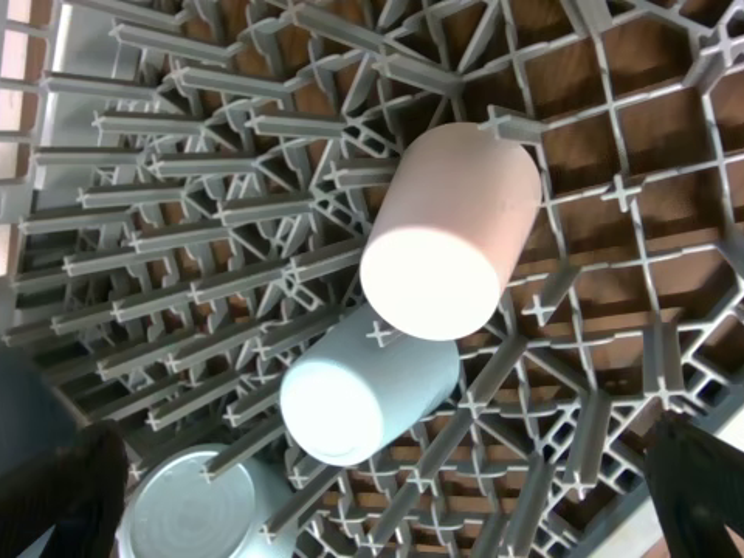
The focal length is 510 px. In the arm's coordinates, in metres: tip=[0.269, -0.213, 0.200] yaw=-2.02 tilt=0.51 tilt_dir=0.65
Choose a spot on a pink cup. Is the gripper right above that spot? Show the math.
Pink cup: pixel (462, 199)
Spot straight below the gripper: (533, 301)
Error right in the image ≈ -0.026 m
Error up in the image ≈ 0.043 m
Image right, in the arm's axes = (cos(yaw), sin(yaw)) = (cos(-2.02), sin(-2.02)) = (-0.434, -0.901)
Image up, in the arm's axes = (-sin(yaw), cos(yaw)) = (0.901, -0.434)
Move = error right × image right + error up × image up = -0.026 × (-0.434, -0.901) + 0.043 × (0.901, -0.434) = (0.050, 0.005) m
Target = tip + move = (0.269, -0.213) + (0.050, 0.005) = (0.319, -0.208) m
Distance to move = √(0.050² + 0.005²) = 0.050 m
Lined up (within 0.02 m)? 0.050 ≥ 0.02, so no
